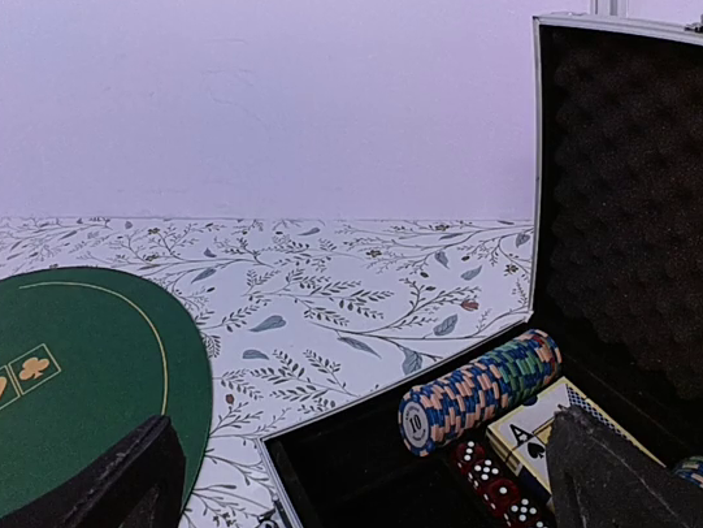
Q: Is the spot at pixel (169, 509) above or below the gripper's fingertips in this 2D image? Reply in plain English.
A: The spot at pixel (169, 509) appears below the gripper's fingertips in the 2D image.
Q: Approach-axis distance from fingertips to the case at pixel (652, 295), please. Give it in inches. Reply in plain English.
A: The forward distance from the fingertips along the gripper's pointing direction to the case at pixel (652, 295) is 3.9 inches.
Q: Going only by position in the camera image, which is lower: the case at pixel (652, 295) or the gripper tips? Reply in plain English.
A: In the camera image, the gripper tips appear lower than the case at pixel (652, 295).
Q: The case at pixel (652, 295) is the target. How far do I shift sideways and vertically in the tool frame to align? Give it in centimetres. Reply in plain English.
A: The alignment correction needed for the case at pixel (652, 295) in the gripper frame is 15.6 centimetres to the right and 3.6 centimetres down.
